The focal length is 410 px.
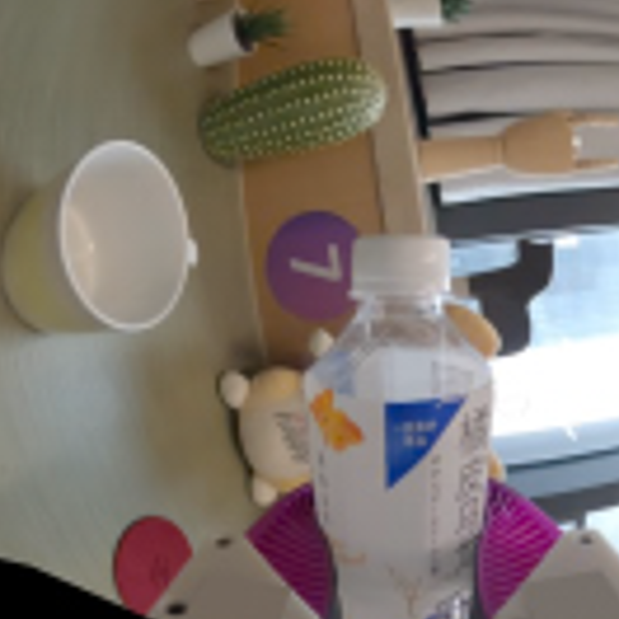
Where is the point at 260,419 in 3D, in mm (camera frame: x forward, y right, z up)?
(366, -48, -100)

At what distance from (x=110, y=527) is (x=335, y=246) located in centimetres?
33.8

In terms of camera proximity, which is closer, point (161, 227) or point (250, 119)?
point (161, 227)

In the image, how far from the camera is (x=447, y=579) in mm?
99

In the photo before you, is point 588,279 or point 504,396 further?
point 504,396

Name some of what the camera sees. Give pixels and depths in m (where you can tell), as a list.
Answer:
- water bottle [405,424]
- white cup [110,236]: 0.227 m
- pale tabletop [35,49]

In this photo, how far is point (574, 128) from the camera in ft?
1.334

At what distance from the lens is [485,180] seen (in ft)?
2.171

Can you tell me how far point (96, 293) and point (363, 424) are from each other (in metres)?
0.205

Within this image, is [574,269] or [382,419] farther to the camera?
[574,269]

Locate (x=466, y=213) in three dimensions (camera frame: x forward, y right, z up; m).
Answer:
(0.811, 0.327, 0.208)

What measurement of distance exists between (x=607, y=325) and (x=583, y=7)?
801 mm

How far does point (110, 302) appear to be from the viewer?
220mm

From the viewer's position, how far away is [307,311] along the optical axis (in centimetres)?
44.8

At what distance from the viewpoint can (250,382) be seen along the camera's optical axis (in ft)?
1.270

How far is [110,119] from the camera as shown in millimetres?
259

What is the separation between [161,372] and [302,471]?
0.533 ft

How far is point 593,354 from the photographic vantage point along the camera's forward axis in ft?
2.928
